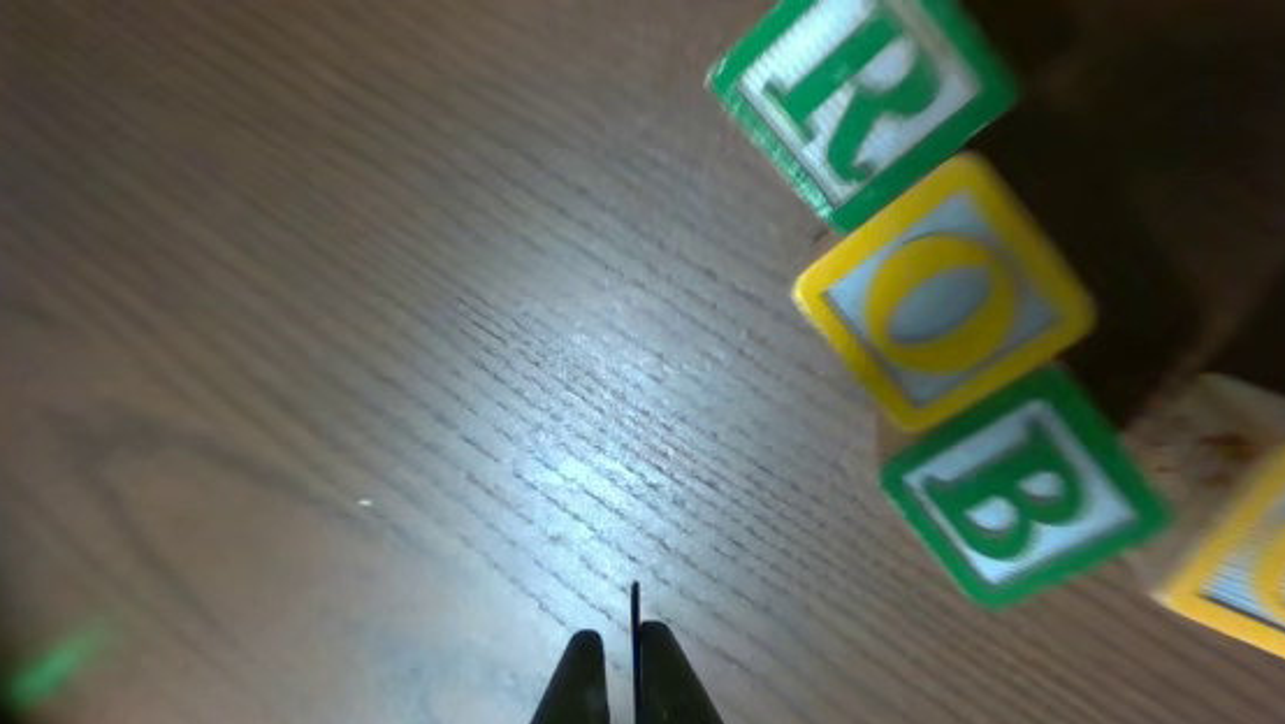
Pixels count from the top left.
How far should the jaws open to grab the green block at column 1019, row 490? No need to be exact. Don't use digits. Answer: Three centimetres
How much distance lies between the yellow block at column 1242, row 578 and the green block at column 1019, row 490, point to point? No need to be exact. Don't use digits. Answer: Three centimetres
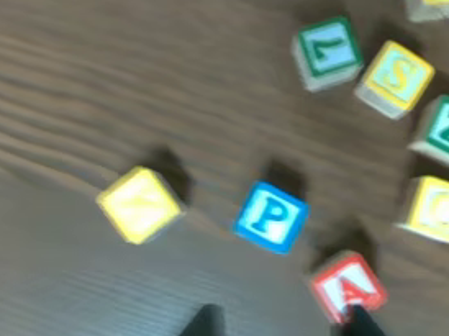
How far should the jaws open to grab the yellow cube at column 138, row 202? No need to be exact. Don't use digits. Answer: Four centimetres
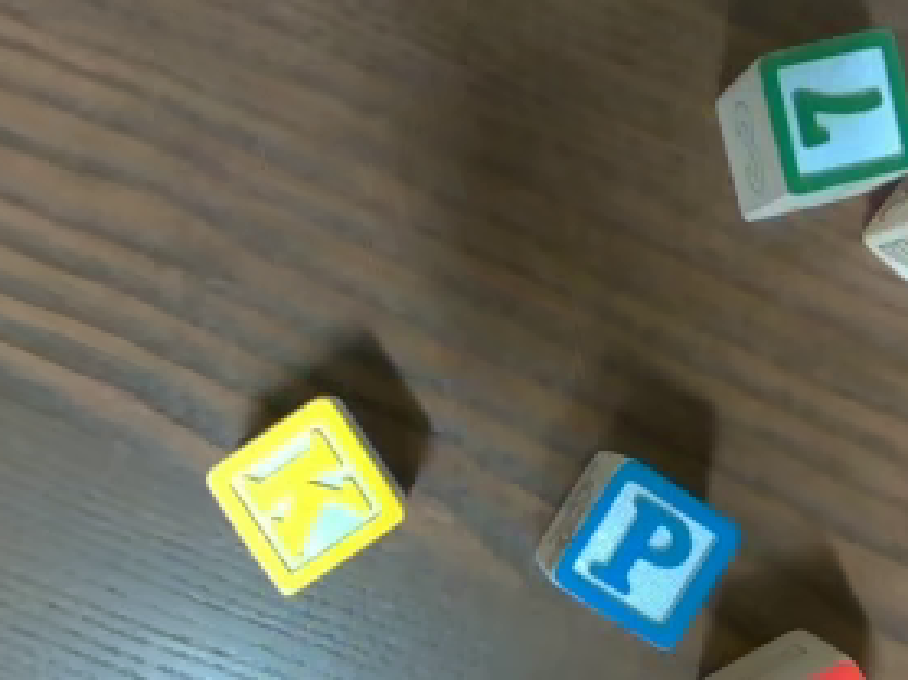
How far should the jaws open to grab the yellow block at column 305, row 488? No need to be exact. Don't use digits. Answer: Three centimetres
